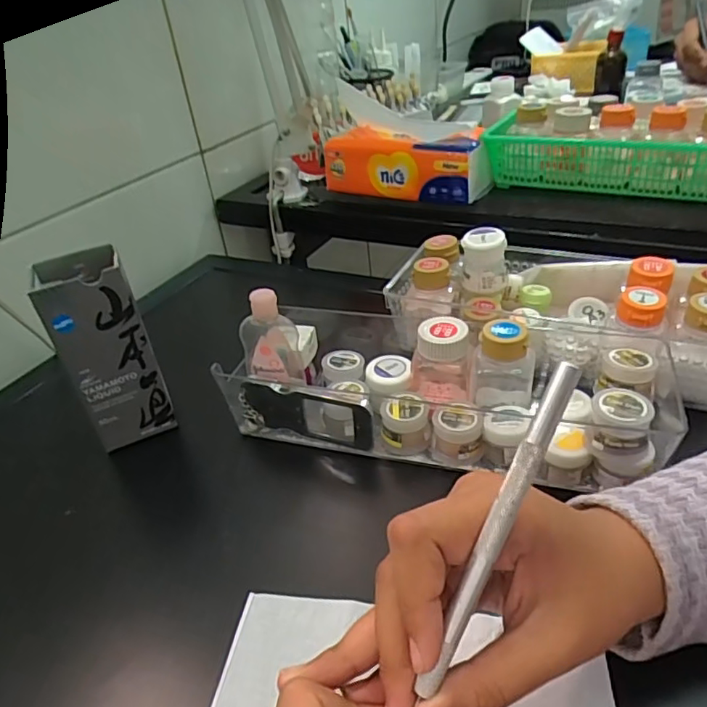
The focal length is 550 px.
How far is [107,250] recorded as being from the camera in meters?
0.391

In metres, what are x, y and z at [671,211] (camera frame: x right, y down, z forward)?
(0.293, -0.131, 0.509)

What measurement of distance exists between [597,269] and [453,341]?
16.8 centimetres

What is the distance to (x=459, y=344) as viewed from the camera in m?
0.367

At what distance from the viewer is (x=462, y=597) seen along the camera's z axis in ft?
0.576

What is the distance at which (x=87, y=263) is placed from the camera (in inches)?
15.29

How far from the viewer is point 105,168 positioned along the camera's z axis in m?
0.774

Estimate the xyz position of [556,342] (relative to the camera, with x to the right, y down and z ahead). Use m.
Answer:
(0.149, -0.008, 0.405)

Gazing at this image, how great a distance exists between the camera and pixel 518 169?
58.4 cm

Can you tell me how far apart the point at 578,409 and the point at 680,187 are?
0.937ft

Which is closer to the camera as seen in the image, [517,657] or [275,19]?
[517,657]

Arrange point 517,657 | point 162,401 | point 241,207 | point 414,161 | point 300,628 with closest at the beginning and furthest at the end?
1. point 517,657
2. point 300,628
3. point 162,401
4. point 414,161
5. point 241,207

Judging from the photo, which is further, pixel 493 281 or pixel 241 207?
pixel 241 207

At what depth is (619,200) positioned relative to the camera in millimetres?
531

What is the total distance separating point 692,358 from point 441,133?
32.5 centimetres

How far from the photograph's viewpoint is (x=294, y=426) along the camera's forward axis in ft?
1.304

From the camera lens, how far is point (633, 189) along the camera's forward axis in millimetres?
530

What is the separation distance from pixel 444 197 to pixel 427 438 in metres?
0.303

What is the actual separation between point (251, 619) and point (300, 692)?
13.2 cm

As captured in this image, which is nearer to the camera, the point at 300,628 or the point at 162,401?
the point at 300,628

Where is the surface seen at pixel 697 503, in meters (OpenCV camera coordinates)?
(0.145, 0.063, 0.232)

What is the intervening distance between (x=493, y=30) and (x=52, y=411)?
1.439 m

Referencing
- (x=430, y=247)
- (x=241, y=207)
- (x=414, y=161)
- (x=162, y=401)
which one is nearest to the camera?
(x=162, y=401)
